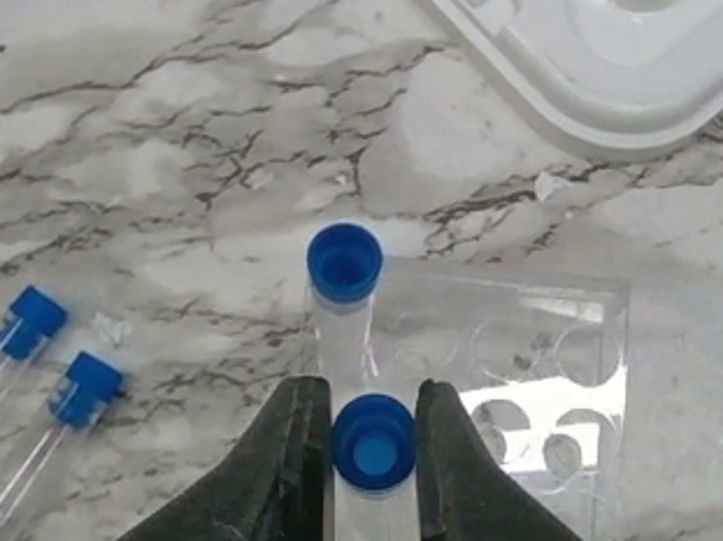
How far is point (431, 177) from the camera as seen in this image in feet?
0.905

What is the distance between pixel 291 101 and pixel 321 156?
0.062ft

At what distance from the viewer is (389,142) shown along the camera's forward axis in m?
0.279

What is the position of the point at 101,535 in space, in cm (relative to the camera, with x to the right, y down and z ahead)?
(-6.3, 6.5, 24.9)

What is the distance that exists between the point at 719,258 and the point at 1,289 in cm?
19.1

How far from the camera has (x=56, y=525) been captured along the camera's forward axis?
25.0 centimetres

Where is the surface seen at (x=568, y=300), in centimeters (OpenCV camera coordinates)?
(5.5, 0.8, 26.5)

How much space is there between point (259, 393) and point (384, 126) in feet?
0.267

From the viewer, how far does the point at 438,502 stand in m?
0.097

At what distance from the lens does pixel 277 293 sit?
0.267 m

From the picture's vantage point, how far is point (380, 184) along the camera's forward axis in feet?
0.903

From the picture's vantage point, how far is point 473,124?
281 mm

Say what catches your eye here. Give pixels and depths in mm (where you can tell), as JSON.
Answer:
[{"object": "clear plastic rack", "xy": [554, 377]}, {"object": "blue cap", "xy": [370, 442], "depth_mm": 133}]

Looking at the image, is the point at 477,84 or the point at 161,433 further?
the point at 477,84

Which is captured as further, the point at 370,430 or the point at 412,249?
the point at 412,249

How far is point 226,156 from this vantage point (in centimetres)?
27.8

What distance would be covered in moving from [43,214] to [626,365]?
160mm

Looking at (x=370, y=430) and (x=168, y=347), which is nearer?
(x=370, y=430)
